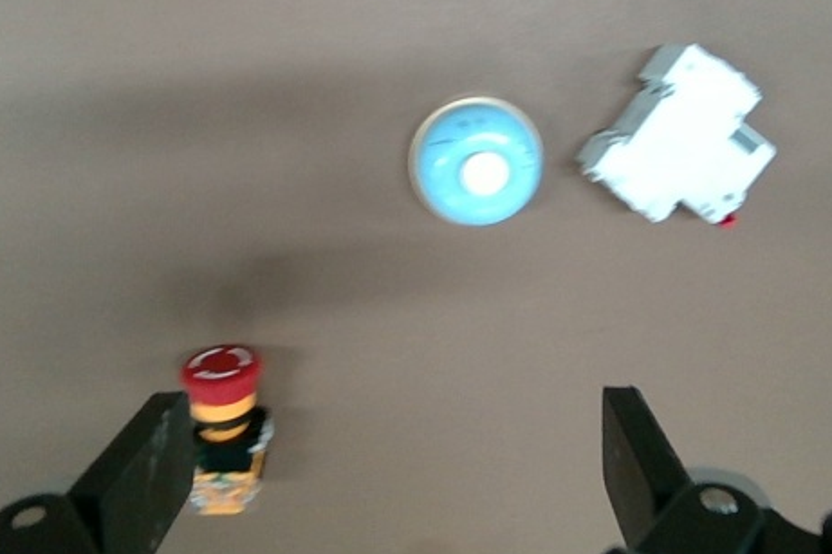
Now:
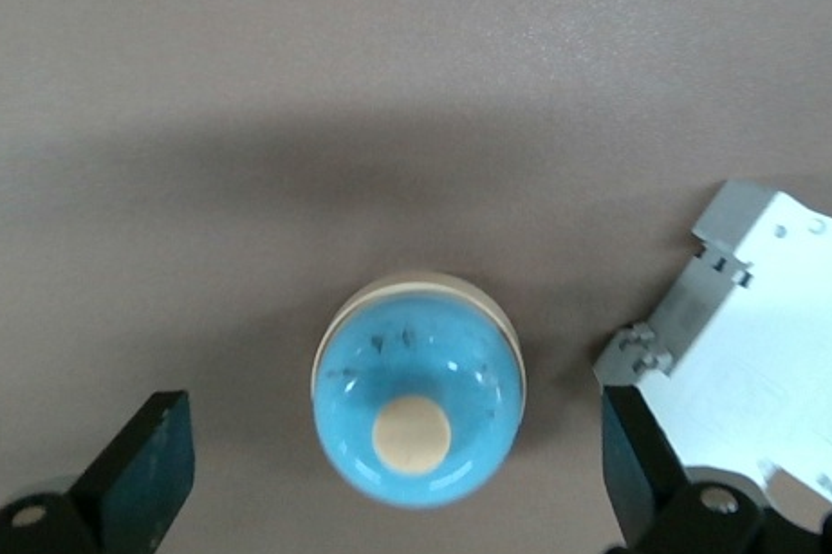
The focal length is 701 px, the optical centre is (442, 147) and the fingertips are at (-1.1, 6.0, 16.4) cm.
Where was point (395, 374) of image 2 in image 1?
[474, 141]
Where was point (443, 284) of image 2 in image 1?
[491, 100]
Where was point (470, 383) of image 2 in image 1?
[515, 148]
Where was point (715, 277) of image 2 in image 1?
[652, 96]
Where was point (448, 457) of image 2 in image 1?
[503, 188]
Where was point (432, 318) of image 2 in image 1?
[491, 114]
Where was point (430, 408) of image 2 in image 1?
[494, 159]
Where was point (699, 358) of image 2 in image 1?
[641, 137]
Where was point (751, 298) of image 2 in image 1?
[671, 106]
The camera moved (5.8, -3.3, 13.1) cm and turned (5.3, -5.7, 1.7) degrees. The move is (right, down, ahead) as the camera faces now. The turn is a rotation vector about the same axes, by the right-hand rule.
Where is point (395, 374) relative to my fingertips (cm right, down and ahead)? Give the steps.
Same point in image 1: (474, 141)
Lens distortion: small
Corrected for the turn = (474, 141) rotated by (-5.3, 5.7, -1.7) degrees = (545, 204)
Parallax in y = 204 - 374 = -170 px
Pixels from centre = 204 - 147 = 57 px
Depth = (focal length · move down - pixels from centre · move ahead) / parallax = (701 · (-3.3) - 57 · 13.1) / (-170) = (-2313.3 - 746.7) / (-170) = -3060 / (-170) = 18.0 cm
Right of the camera = (x - centre x) · depth / focal length = (395 - 442) · 18.0 / 701 = -1.2 cm
Down from the camera = (y - centre y) · depth / focal length = (374 - 147) · 18.0 / 701 = 5.8 cm
Offset = (right, down, depth) - fingertips = (-1.2, 5.8, 18.0) - (-1.1, 6.0, 16.4) = (-0.1, -0.2, 1.6) cm
Between the fingers? no
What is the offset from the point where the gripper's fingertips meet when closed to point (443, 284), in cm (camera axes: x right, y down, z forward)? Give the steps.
Same point in image 1: (491, 100)
Lens distortion: small
Corrected for the turn = (491, 100) rotated by (-5.3, 5.7, -1.7) degrees = (561, 162)
Parallax in y = 162 - 284 = -122 px
Pixels from centre = 162 - 147 = 15 px
Depth = (focal length · move down - pixels from centre · move ahead) / parallax = (701 · (-3.3) - 15 · 13.1) / (-122) = (-2313.3 - 196.5) / (-122) = -2509.8 / (-122) = 20.6 cm
Right of the camera = (x - centre x) · depth / focal length = (443 - 442) · 20.6 / 701 = 0.0 cm
Down from the camera = (y - centre y) · depth / focal length = (284 - 147) · 20.6 / 701 = 4.0 cm
Offset = (right, down, depth) - fingertips = (0.0, 4.0, 20.6) - (-1.1, 6.0, 16.4) = (1.1, -2.0, 4.2) cm
Between the fingers? no
